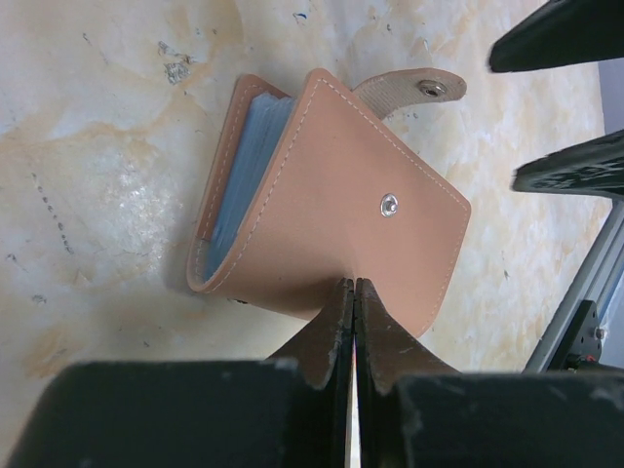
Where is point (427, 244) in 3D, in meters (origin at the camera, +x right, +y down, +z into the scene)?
(0.048, 0.004, 0.172)

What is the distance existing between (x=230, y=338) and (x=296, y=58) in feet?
0.347

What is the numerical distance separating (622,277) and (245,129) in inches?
21.28

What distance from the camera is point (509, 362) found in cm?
29.1

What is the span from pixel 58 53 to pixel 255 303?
0.086 m

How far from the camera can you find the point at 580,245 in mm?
391

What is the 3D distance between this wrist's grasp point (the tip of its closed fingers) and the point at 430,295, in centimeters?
4.7

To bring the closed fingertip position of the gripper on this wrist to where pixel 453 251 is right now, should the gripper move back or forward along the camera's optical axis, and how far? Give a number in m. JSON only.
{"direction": "forward", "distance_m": 0.036}

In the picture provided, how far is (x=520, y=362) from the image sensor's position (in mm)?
305

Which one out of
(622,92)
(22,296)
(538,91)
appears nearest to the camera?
(22,296)

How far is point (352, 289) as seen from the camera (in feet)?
0.436

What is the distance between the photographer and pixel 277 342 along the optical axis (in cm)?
15.9

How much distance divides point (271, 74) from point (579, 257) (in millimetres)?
373

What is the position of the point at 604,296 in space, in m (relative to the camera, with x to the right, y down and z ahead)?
(0.330, 0.071, 0.443)

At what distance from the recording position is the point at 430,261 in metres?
0.175

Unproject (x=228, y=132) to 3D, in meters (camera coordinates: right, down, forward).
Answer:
(-0.027, -0.034, 0.142)

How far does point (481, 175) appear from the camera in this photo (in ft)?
0.838

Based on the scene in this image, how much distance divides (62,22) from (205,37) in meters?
0.039

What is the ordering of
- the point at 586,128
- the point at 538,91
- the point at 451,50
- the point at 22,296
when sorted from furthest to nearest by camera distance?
the point at 586,128 > the point at 538,91 > the point at 451,50 > the point at 22,296

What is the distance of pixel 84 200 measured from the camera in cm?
11.8

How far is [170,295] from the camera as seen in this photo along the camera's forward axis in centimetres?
13.3

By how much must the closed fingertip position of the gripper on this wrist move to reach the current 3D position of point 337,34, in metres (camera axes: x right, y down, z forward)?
(-0.004, -0.102, 0.026)

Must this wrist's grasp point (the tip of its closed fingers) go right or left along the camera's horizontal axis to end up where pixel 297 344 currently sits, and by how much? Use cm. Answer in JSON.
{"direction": "left", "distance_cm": 1.8}

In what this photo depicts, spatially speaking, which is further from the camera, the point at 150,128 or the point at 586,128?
the point at 586,128

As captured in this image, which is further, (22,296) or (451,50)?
(451,50)

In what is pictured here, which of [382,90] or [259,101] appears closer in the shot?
[259,101]

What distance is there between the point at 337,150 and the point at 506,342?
224 mm
